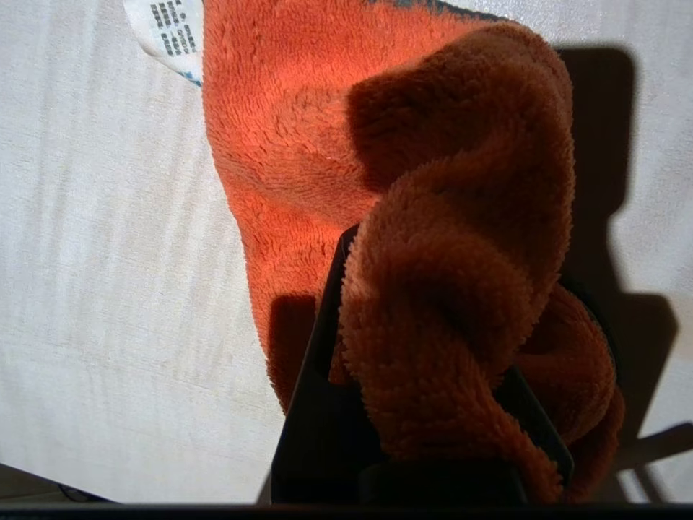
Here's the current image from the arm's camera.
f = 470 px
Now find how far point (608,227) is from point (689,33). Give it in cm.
Roughly 5.3 cm.
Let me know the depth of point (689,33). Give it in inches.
I'd estimate 4.6 in.
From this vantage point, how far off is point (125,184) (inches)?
6.4 in or so.
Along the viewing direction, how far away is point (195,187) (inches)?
Looks like 6.1 in.
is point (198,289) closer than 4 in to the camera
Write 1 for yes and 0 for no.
0
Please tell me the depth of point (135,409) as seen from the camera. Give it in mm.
Depth: 188 mm.
